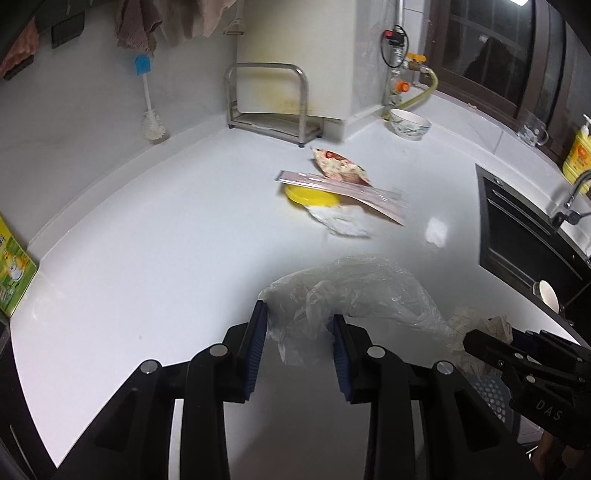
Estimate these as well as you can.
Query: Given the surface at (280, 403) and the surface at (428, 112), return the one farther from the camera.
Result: surface at (428, 112)
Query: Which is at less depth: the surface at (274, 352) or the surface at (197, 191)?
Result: surface at (274, 352)
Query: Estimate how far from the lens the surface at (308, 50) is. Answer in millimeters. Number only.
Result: 309
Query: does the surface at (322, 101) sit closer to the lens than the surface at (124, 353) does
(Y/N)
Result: N
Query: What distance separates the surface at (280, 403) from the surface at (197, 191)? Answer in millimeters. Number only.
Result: 303
